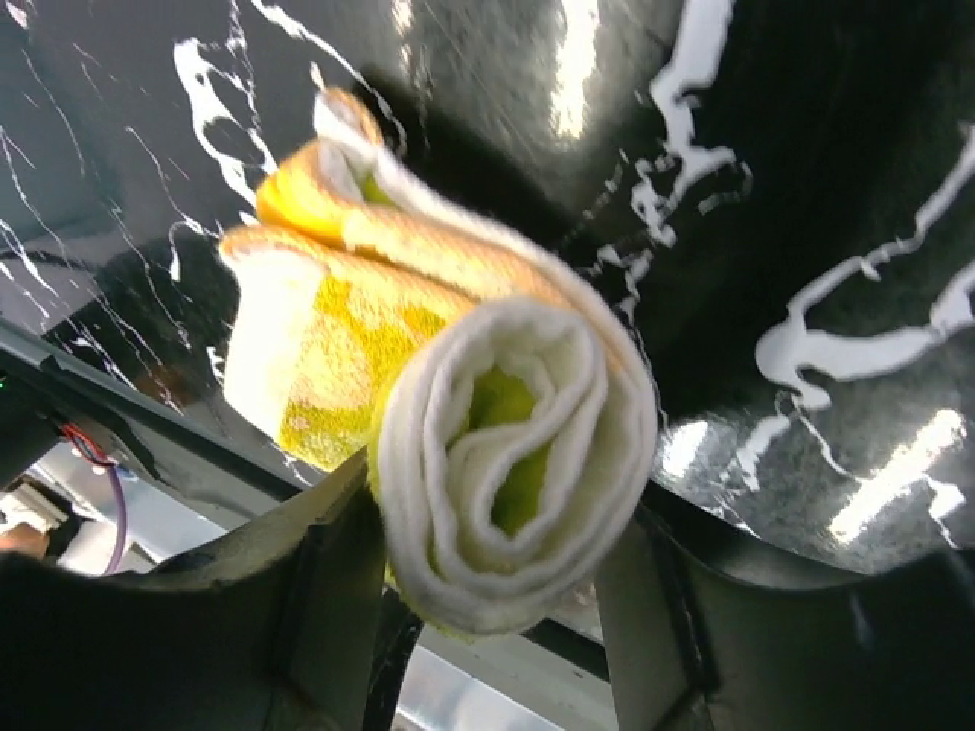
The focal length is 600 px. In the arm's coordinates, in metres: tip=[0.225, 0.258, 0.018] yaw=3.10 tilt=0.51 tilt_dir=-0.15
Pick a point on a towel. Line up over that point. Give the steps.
Towel: pixel (407, 328)
Spot straight below the gripper: (509, 416)
Gap right in the picture ≈ -0.012 m
Gap up in the picture ≈ 0.043 m
Picture right, in the arm's axes = (cos(yaw), sin(yaw)) = (cos(3.10), sin(3.10)) = (-0.999, 0.042)
Picture up, in the arm's axes = (-sin(yaw), cos(yaw)) = (-0.042, -0.999)
Move = gap right × picture right + gap up × picture up = -0.012 × (-0.999, 0.042) + 0.043 × (-0.042, -0.999) = (0.010, -0.043) m
Target = tip + move = (0.225, 0.258) + (0.010, -0.043) = (0.235, 0.215) m
Distance to move = √(0.010² + (-0.043)²) = 0.044 m
Lined up already (within 0.02 m)? 0.044 ≥ 0.02, so no
